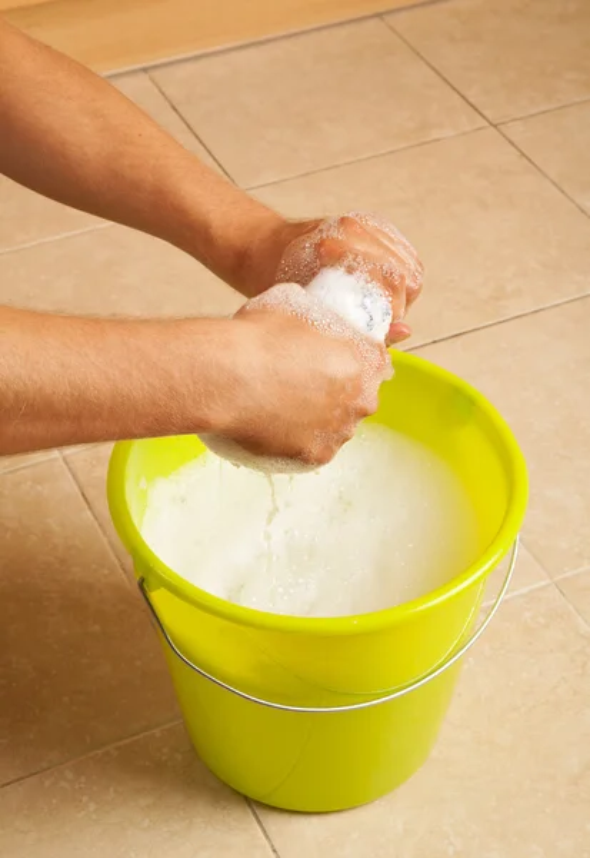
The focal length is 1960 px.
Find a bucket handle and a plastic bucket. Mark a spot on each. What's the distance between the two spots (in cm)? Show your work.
Bucket handle: at (346, 707), depth ~ 136.5 cm
Plastic bucket: at (332, 667), depth ~ 133.0 cm
Gap across the image ~ 3.4 cm
Depth gap = 136.5 - 133.0 = 3.5 cm
Straight-line distance = sqrt(gap across the image**2 + depth gap**2) = sqrt(3.4**2 + 3.5**2) = 4.9 cm
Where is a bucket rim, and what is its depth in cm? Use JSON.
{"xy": [347, 621], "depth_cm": 128.3}
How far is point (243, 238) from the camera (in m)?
1.433
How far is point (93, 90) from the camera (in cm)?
146.2
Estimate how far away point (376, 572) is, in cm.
142.4
